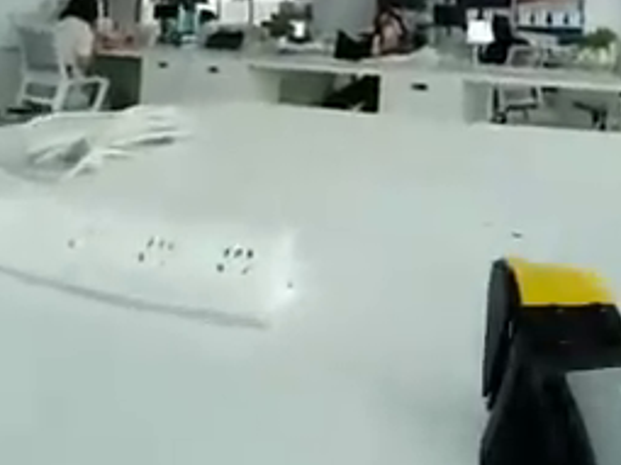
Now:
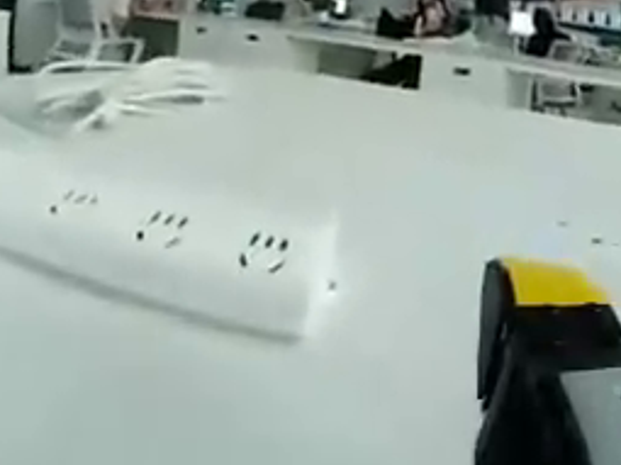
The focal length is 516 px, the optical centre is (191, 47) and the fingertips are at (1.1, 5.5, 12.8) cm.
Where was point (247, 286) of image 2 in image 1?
[225, 288]
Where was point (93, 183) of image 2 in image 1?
[87, 219]
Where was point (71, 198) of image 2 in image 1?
[73, 235]
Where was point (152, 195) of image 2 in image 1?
[145, 227]
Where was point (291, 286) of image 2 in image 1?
[259, 285]
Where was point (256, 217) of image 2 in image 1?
[229, 238]
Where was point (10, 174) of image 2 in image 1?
[13, 216]
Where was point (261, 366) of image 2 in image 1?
[238, 356]
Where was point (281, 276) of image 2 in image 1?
[249, 278]
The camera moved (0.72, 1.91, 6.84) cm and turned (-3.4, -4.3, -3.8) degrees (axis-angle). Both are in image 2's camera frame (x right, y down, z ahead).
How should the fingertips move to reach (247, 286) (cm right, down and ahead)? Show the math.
Same point in image 1: (225, 288)
Lens distortion: too large to triangulate
Depth ≈ 18.4 cm
Right of the camera ≈ 2.2 cm
Down from the camera ≈ 9.3 cm
Offset = (right, down, depth) − fingertips = (2.2, 9.3, 18.4) − (1.1, 5.5, 12.8) = (1.1, 3.8, 5.6) cm
Would the fingertips close on that exact spot? no
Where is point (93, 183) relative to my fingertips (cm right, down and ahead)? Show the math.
Same point in image 1: (87, 219)
Lens distortion: too large to triangulate
Depth ≈ 25.0 cm
Right of the camera ≈ -4.9 cm
Down from the camera ≈ 6.8 cm
Offset = (right, down, depth) − fingertips = (-4.9, 6.8, 25.0) − (1.1, 5.5, 12.8) = (-6.0, 1.3, 12.2) cm
Would the fingertips close on that exact spot? no
